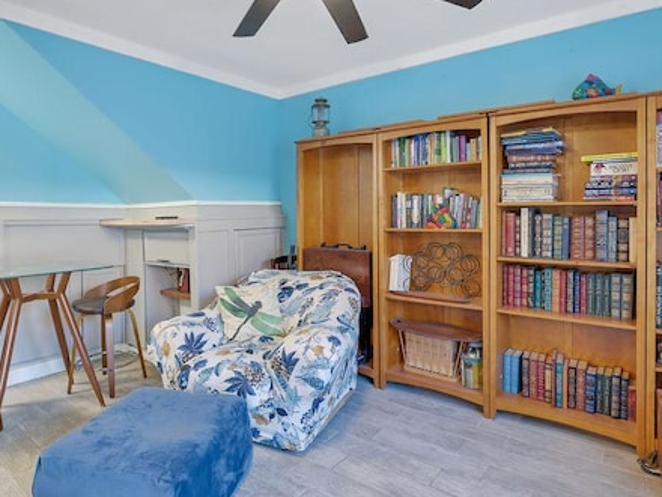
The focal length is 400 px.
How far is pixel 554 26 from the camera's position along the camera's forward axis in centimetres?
237

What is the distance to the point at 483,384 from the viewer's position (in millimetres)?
2553

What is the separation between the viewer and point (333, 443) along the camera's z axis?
2.32 metres

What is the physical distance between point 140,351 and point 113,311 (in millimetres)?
476

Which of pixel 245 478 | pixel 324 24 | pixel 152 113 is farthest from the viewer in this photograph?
pixel 152 113

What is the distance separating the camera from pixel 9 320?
2.50 m

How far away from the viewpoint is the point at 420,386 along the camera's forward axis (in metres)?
2.85

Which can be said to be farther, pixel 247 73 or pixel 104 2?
pixel 247 73

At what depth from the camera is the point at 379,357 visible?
9.80 feet

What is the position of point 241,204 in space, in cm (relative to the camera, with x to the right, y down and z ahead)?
(-78, -40, 353)

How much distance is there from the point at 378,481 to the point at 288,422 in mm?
529

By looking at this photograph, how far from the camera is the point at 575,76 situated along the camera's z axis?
2.35 m

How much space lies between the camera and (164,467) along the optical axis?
5.02ft

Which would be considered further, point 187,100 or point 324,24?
point 187,100

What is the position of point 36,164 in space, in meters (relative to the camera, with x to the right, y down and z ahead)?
(-2.34, -0.68, 3.23)

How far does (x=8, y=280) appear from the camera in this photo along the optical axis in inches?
97.8

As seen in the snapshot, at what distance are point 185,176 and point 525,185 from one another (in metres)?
2.46

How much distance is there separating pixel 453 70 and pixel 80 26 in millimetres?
2467

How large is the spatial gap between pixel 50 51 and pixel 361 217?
7.66 ft

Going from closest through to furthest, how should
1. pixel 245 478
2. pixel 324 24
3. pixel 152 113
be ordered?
pixel 245 478 → pixel 324 24 → pixel 152 113

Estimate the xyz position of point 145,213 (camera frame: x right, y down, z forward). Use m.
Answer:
(-1.68, -0.33, 3.69)

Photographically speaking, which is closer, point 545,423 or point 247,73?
point 545,423

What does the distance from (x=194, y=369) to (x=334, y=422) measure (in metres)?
0.90
